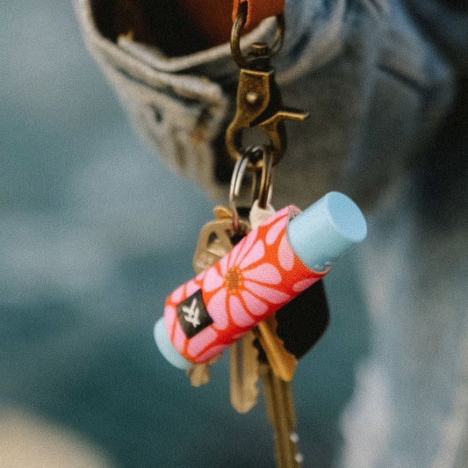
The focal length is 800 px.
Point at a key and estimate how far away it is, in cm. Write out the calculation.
Position in the image: (244, 373)
Opposite edges: (242, 413), (248, 332)
Apparent size = sqrt((248 - 242)^2 + (413 - 332)^2) = 81 px
Physical size ≈ 2.3 cm
Depth = focal length * physical size / apparent size = 800 * 2.3 / 81 = 22.7 cm
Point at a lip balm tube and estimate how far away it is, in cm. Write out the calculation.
Position in the image: (256, 277)
Opposite edges: (160, 349), (355, 204)
Apparent size = sqrt((355 - 160)^2 + (349 - 204)^2) = 243 px
Physical size ≈ 6.1 cm
Depth = focal length * physical size / apparent size = 800 * 6.1 / 243 = 20.1 cm
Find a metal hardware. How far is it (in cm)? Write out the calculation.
Position in the image: (260, 113)
Opposite edges: (260, 44), (260, 168)
Apparent size = 168 - 44 = 124 px
Physical size ≈ 3.2 cm
Depth = focal length * physical size / apparent size = 800 * 3.2 / 124 = 20.6 cm
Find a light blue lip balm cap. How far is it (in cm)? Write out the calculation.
Position in the image: (327, 230)
Opposite edges: (298, 255), (356, 205)
Apparent size = sqrt((356 - 298)^2 + (255 - 205)^2) = 77 px
Physical size ≈ 1.8 cm
Depth = focal length * physical size / apparent size = 800 * 1.8 / 77 = 18.7 cm
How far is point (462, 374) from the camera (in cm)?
26.9
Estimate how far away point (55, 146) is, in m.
0.30
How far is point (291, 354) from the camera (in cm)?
21.7
